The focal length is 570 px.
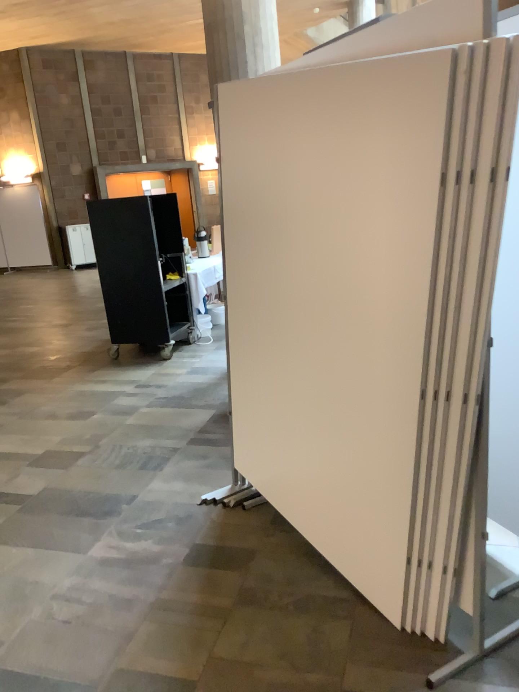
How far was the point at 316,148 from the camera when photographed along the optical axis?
1.84 m

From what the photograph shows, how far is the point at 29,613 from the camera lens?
222cm

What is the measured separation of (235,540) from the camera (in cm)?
255

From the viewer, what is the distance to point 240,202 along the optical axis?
2.31 meters

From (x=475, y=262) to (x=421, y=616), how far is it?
3.98ft

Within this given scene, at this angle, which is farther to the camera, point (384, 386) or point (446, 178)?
point (384, 386)

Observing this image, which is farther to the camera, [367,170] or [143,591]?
[143,591]

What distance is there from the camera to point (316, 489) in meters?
2.27

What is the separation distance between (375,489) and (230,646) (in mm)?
738

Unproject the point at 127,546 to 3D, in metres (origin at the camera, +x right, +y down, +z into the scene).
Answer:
(-0.60, 0.91, 2.59)

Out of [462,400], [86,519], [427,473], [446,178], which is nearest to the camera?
[446,178]

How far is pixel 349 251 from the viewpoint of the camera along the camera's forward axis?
1.81 meters

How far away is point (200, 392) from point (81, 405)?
0.92 m

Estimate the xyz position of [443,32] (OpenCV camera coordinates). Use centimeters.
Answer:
(47, -80, 148)

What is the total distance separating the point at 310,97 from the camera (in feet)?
5.94

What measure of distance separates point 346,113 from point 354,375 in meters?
0.82

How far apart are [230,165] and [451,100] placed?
1096mm

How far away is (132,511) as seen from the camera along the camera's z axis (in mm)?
2877

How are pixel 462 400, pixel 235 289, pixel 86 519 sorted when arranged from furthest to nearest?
1. pixel 86 519
2. pixel 235 289
3. pixel 462 400

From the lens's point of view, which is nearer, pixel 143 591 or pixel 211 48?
pixel 143 591

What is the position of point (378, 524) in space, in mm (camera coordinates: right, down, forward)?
(403, 617, 1959)

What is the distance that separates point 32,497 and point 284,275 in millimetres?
1970

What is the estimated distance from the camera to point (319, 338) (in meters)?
2.05
